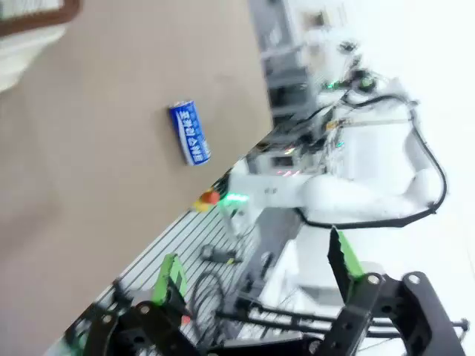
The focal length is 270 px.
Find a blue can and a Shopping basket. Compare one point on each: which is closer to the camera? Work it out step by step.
Blue can: pixel (191, 133), depth ≈ 52.6 cm
Shopping basket: pixel (26, 44), depth ≈ 14.6 cm
Depths: 14.6 < 52.6
Closer to the camera: Shopping basket
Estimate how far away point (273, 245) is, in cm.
321.2
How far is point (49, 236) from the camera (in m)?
0.306
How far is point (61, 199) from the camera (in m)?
0.328
